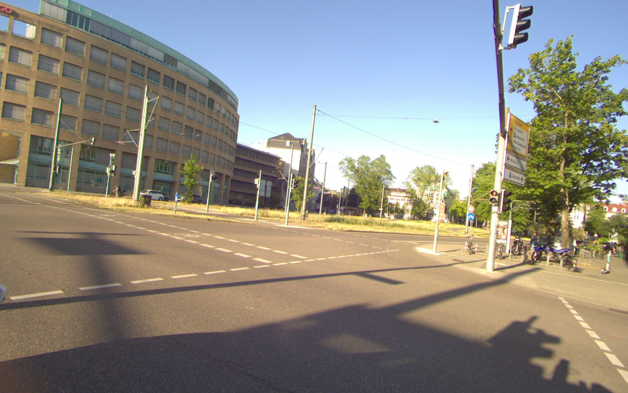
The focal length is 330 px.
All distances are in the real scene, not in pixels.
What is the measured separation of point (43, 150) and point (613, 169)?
67.7m

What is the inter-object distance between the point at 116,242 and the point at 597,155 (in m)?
40.9

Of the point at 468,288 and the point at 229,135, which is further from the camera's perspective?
the point at 229,135

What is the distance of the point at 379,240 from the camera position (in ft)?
69.4

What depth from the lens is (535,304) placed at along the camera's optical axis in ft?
25.0

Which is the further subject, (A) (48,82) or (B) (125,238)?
(A) (48,82)

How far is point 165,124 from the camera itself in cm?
5815

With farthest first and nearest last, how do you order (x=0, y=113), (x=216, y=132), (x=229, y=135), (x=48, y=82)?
(x=229, y=135), (x=216, y=132), (x=48, y=82), (x=0, y=113)

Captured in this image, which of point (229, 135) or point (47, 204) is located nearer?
point (47, 204)

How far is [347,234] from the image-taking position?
75.3 ft

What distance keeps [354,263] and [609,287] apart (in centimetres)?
1026

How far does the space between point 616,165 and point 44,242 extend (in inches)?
1667

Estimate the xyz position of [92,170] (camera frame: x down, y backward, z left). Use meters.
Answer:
(-3.70, -49.68, 33.61)

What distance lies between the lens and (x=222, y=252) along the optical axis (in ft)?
29.1

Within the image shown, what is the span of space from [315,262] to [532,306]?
5312 mm

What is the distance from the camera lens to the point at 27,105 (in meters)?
43.8

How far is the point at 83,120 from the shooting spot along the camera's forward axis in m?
48.1

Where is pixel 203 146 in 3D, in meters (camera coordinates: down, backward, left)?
(-9.79, -66.86, 22.51)

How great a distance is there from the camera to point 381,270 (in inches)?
375

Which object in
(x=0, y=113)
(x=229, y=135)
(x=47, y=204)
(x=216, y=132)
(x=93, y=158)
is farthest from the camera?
(x=229, y=135)

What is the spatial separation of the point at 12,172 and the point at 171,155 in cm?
2337

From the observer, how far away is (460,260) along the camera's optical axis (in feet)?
52.2

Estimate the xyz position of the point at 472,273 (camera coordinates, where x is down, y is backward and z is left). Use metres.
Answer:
(2.73, -11.93, -5.82)
